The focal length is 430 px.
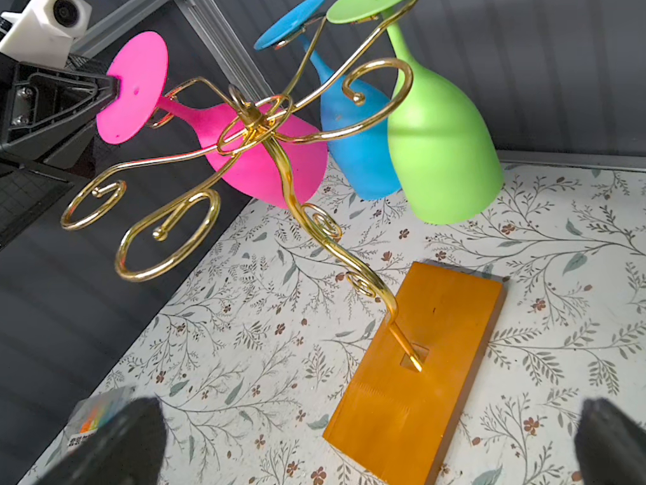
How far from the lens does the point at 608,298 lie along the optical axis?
0.406 m

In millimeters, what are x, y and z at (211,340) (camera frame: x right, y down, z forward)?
(-162, 131, 693)

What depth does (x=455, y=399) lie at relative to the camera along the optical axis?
1.364 feet

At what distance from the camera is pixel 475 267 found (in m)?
0.510

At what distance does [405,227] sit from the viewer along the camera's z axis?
0.614 meters

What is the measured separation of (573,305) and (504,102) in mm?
281

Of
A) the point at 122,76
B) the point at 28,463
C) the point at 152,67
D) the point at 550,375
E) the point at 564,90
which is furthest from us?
the point at 28,463

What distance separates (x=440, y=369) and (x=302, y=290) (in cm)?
26.1

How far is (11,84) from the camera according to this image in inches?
12.47

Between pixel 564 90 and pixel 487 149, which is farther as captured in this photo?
pixel 564 90

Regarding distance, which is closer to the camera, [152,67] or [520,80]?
[152,67]

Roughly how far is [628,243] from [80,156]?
0.521 meters

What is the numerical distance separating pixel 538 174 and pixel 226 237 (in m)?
0.570

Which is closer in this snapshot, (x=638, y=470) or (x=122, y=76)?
(x=638, y=470)

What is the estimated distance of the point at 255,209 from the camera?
86.5 centimetres

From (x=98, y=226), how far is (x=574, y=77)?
76.1 centimetres

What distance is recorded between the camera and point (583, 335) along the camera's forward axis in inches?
15.79

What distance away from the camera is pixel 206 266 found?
0.829 m

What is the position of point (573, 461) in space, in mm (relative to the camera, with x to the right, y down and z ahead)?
(206, 165, 354)

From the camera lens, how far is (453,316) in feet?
1.531

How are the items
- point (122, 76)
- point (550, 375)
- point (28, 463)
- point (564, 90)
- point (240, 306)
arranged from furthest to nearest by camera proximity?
1. point (28, 463)
2. point (240, 306)
3. point (564, 90)
4. point (550, 375)
5. point (122, 76)

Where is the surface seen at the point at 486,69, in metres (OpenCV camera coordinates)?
(0.221, -0.219, 0.534)

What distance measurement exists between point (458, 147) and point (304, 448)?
355mm
